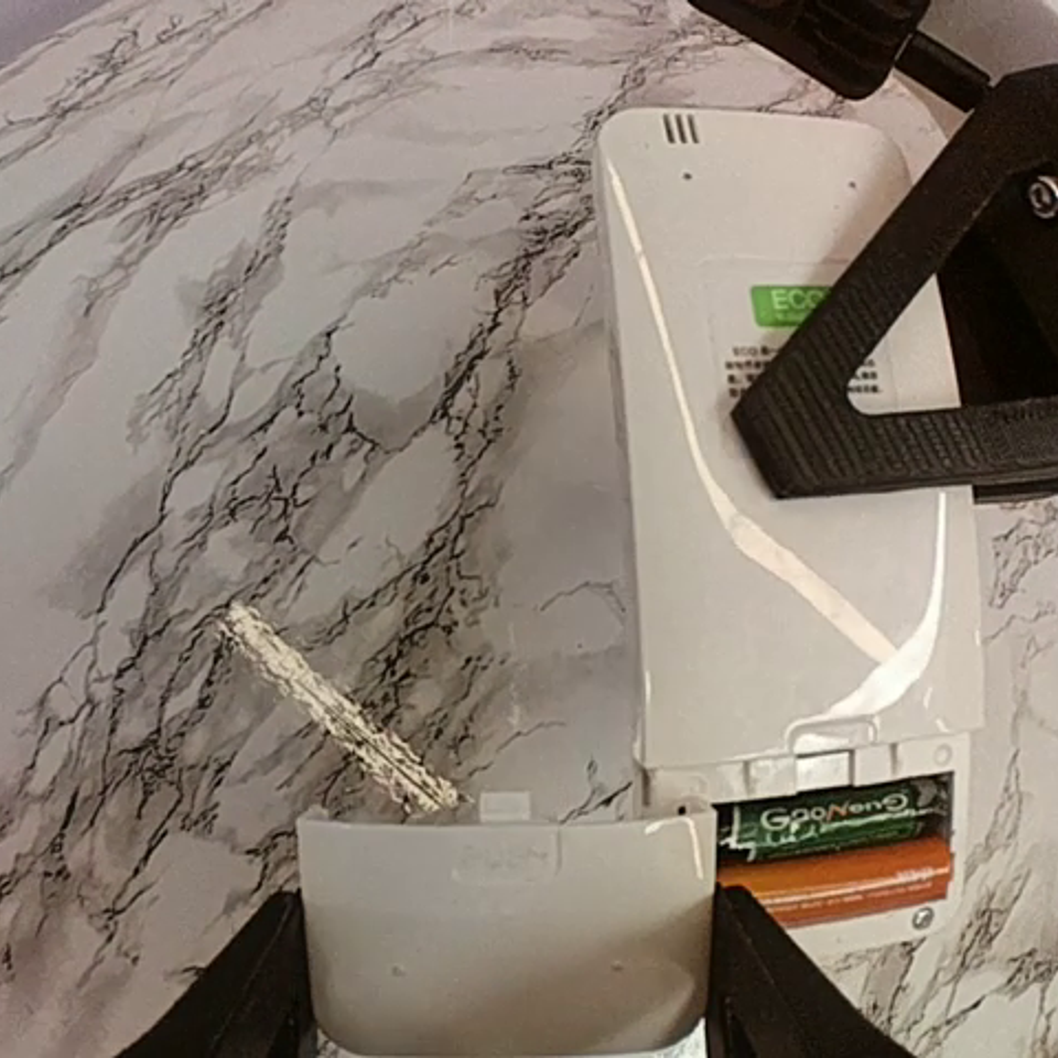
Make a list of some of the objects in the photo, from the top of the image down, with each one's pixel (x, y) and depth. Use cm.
1. green battery: [810, 823]; 9.5 cm
2. orange battery: [814, 889]; 9.2 cm

